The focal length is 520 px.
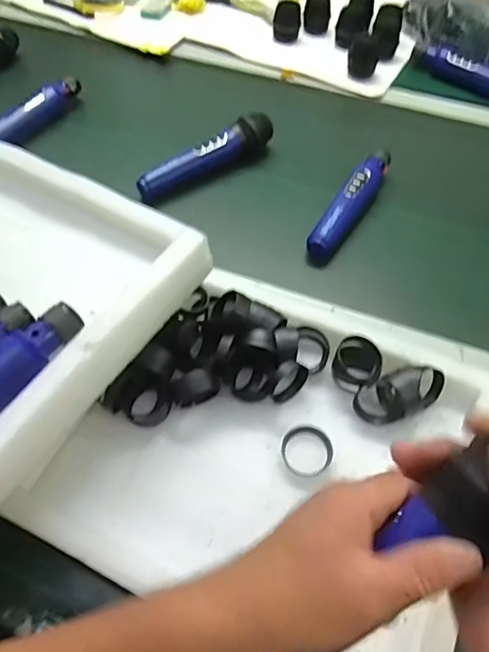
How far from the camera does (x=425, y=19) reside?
82.6cm

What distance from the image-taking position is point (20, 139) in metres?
0.711

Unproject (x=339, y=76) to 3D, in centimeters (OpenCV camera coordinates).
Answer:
(14.5, -38.2, 80.0)

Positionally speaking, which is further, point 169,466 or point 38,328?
point 169,466

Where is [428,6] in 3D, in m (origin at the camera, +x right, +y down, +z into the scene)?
(0.292, -0.507, 0.827)

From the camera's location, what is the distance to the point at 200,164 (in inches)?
25.98

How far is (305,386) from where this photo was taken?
49.1 centimetres

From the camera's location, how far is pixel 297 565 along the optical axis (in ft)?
0.795

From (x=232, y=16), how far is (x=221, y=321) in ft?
2.086

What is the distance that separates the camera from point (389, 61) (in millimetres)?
809

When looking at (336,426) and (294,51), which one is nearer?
(336,426)

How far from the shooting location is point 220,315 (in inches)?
19.78

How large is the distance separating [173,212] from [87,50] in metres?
0.384

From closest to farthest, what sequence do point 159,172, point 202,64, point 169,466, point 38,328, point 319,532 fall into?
1. point 319,532
2. point 38,328
3. point 169,466
4. point 159,172
5. point 202,64

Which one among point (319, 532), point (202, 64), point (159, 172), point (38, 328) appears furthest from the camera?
point (202, 64)

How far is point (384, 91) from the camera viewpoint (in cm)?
78.4

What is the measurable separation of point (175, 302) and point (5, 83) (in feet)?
1.995

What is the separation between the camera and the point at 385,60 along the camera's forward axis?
80.8 cm

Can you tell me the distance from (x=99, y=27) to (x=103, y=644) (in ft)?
2.989

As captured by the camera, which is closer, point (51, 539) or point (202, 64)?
point (51, 539)

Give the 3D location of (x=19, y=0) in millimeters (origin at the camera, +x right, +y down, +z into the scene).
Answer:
(-380, -550, 882)

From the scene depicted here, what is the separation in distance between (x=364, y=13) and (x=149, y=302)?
0.696 meters

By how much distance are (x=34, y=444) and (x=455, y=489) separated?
0.896 feet
